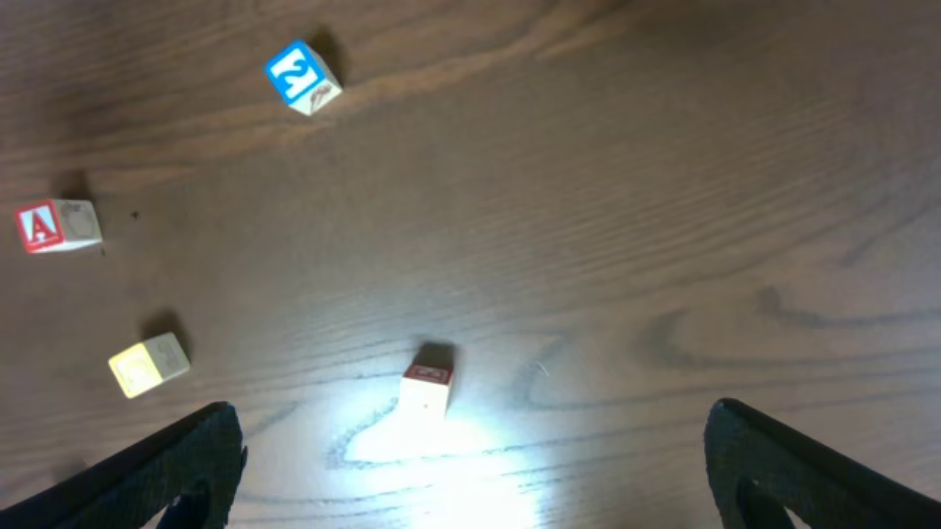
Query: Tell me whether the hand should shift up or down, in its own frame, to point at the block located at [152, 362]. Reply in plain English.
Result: In the gripper's frame, pointing straight at the block located at [152, 362] requires the gripper to move down.
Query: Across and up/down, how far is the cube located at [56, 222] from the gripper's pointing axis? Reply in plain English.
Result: To center the cube located at [56, 222] on the tool axis, the gripper moves 27.2 cm left and 3.4 cm down.
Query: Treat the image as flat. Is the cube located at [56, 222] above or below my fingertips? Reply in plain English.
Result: The cube located at [56, 222] appears above the fingertips in the image.
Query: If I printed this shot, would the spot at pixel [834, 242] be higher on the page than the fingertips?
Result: Yes.
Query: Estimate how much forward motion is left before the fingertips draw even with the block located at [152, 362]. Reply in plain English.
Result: The block located at [152, 362] is 18.6 cm ahead.
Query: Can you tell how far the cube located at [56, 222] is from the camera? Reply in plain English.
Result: 31.2 cm.
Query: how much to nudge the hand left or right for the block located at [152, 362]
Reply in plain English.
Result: Roughly 21.0 cm left for the block located at [152, 362].
